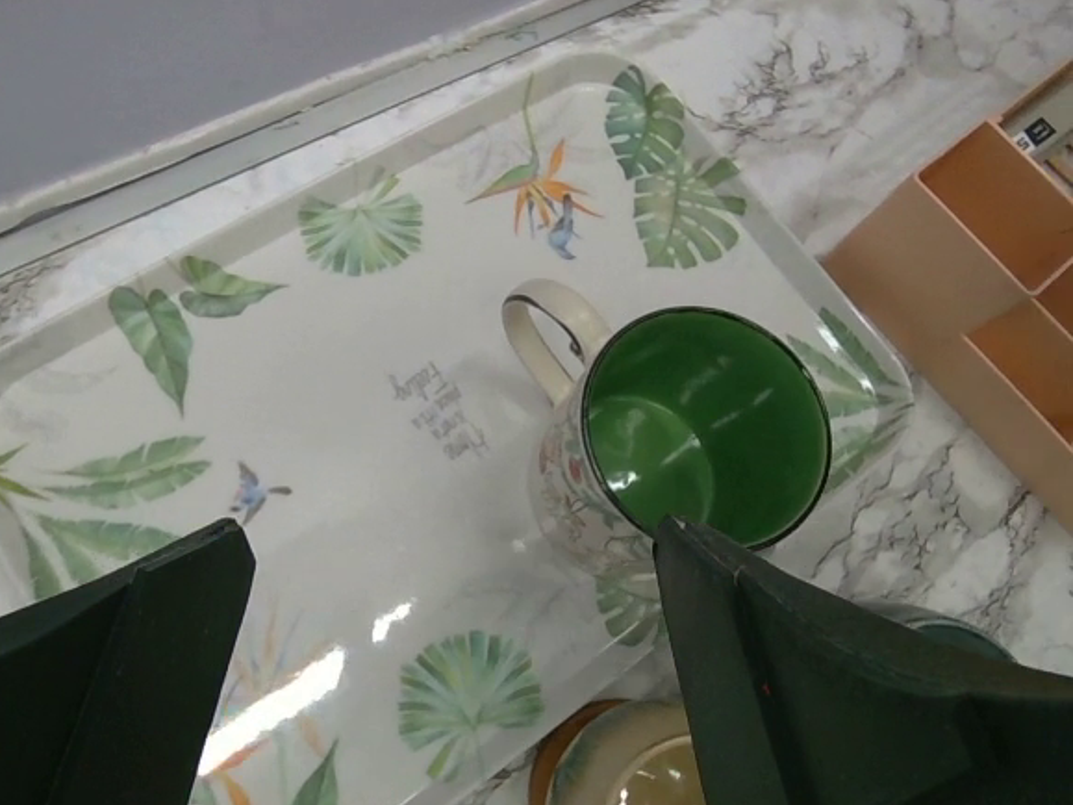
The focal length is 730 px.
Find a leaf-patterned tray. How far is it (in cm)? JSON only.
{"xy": [308, 377], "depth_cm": 38.4}
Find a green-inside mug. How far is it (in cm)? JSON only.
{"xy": [692, 416], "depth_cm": 37.4}
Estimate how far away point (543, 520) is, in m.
0.376
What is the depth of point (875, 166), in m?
0.471
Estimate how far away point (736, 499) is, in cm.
34.7
